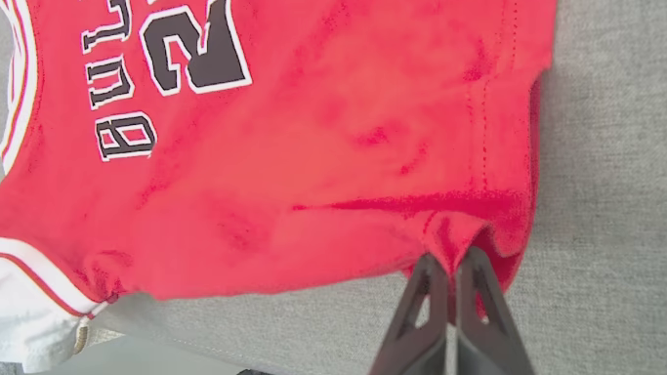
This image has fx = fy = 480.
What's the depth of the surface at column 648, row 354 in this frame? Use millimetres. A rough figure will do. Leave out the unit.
123
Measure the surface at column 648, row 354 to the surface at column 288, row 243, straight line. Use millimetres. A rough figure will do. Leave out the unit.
128
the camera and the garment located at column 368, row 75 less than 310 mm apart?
Yes.
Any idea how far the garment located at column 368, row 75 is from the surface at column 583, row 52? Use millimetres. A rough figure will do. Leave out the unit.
74
